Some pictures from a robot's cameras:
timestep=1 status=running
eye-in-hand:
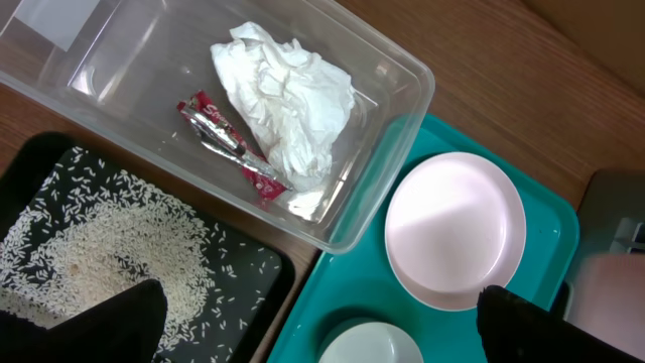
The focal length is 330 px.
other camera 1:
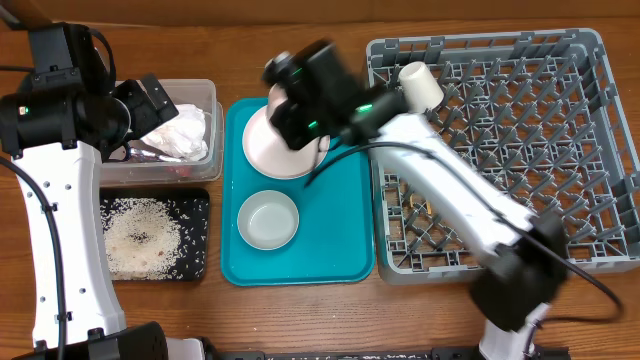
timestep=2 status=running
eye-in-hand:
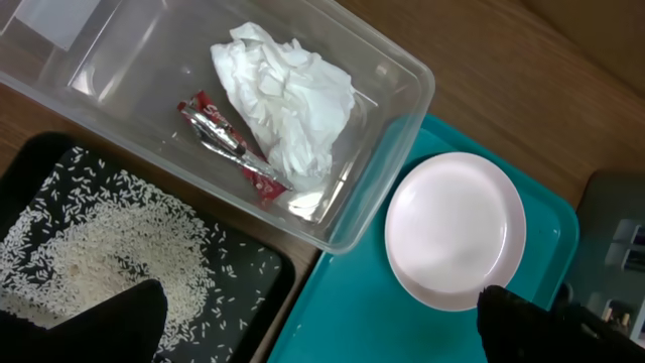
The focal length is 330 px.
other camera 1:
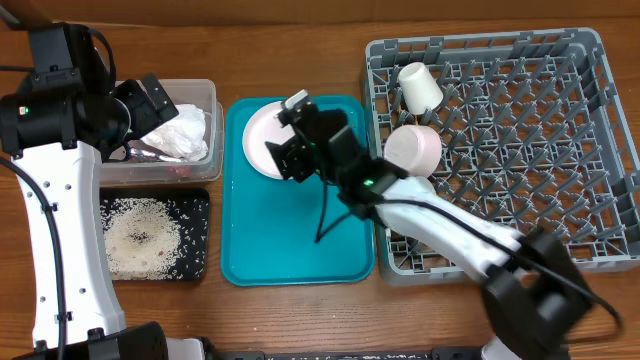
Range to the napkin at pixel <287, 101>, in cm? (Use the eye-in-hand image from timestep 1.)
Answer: 31.8 centimetres.
